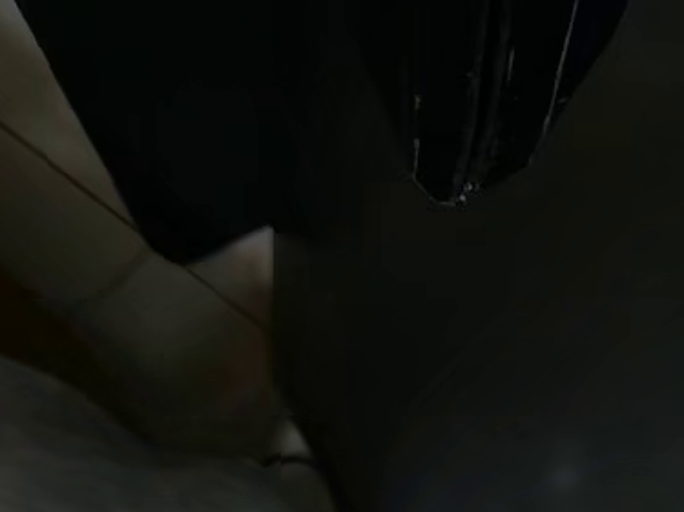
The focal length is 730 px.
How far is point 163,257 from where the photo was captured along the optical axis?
80.5 cm

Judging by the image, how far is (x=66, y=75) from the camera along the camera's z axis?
0.700m

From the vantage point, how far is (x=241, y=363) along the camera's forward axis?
87.9 centimetres

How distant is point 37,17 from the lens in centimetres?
66.9

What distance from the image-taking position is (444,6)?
0.073 metres

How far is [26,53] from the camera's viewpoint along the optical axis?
0.678 metres
